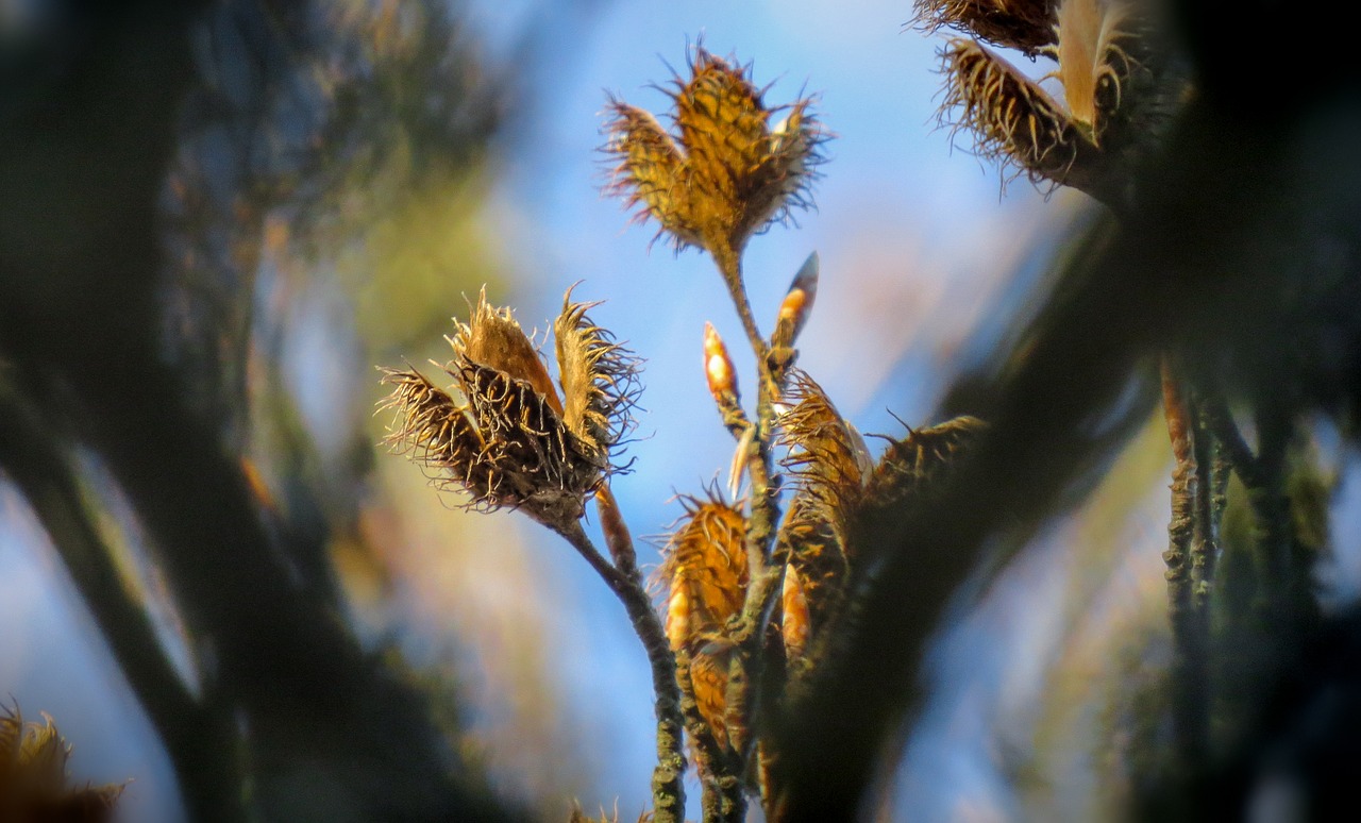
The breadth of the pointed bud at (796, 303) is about 0.4 centimeters.
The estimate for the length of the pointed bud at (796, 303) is 1.6 centimeters.
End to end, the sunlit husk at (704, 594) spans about 3.8 centimeters.
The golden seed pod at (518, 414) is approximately 3.3 centimeters in width.
